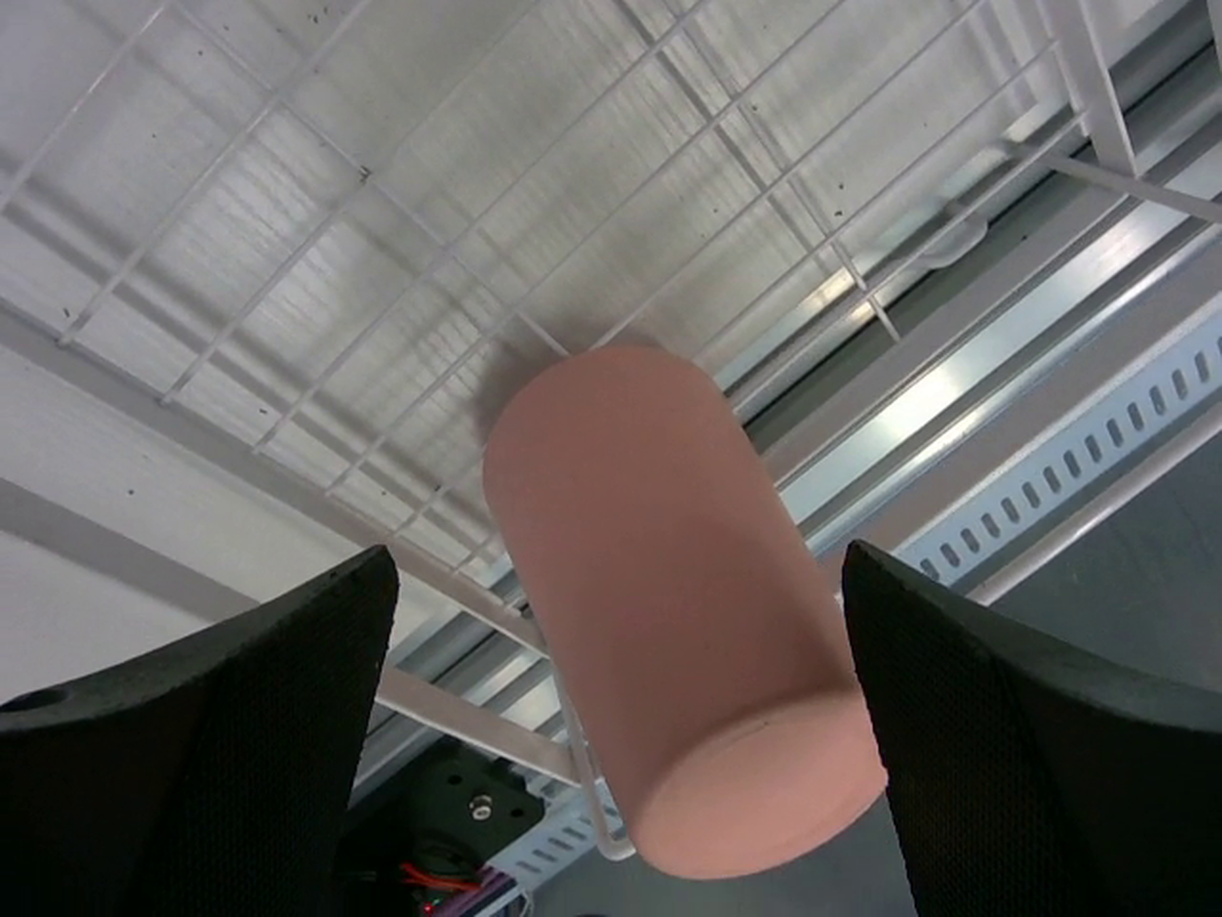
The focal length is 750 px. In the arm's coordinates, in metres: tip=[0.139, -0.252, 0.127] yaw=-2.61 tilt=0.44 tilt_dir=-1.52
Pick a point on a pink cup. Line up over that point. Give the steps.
Pink cup: pixel (669, 612)
Spot straight below the gripper: (558, 403)
Error right in the picture ≈ 0.011 m
Error up in the picture ≈ -0.016 m
Picture right, in the arm's axes = (cos(yaw), sin(yaw)) = (cos(-2.61), sin(-2.61)) = (-0.862, -0.507)
Picture up, in the arm's axes = (-sin(yaw), cos(yaw)) = (0.507, -0.862)
Move = error right × picture right + error up × picture up = 0.011 × (-0.862, -0.507) + (-0.016) × (0.507, -0.862) = (-0.018, 0.008) m
Goal = tip + move = (0.139, -0.252) + (-0.018, 0.008) = (0.121, -0.244) m
Length of the move = √((-0.018)² + 0.008²) = 0.01970 m
Lined up to begin with (within 0.02 m)? 0.01970 < 0.02, so yes
